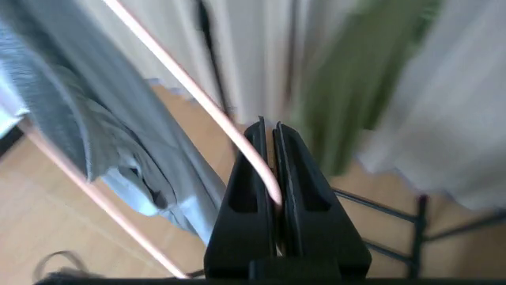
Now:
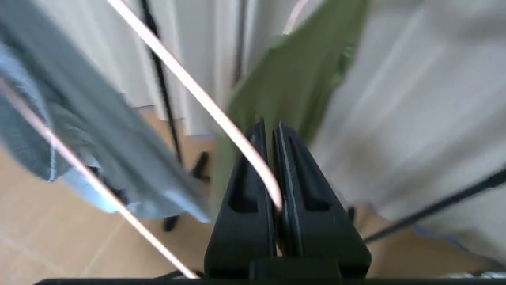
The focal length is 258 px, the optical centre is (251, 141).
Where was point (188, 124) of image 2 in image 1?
[240, 112]
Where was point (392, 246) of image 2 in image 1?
[476, 243]
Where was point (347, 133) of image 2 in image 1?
[418, 115]
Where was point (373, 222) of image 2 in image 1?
[452, 214]
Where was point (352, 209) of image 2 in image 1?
[424, 198]
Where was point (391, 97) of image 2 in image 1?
[478, 70]
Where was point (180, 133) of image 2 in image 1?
[233, 125]
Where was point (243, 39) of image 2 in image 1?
[297, 22]
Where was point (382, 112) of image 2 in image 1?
[464, 88]
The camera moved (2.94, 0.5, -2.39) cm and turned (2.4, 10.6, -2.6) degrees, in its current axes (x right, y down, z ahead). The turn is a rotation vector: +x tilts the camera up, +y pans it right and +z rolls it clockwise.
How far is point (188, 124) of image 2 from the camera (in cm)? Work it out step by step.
Match in image 1: (240, 112)
Lens distortion: small
Corrected for the turn = (240, 112) rotated by (-2.4, -10.6, 2.6) degrees = (193, 121)
Shift in x = 193 - 188 = 5 px, too small to triangulate
Estimated depth ≈ 118.7 cm
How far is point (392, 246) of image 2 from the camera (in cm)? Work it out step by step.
Match in image 1: (476, 243)
Lens distortion: small
Corrected for the turn = (476, 243) rotated by (-2.4, -10.6, 2.6) degrees = (401, 250)
Shift in x = 401 - 392 = 9 px, too small to triangulate
Estimated depth ≈ 108.9 cm
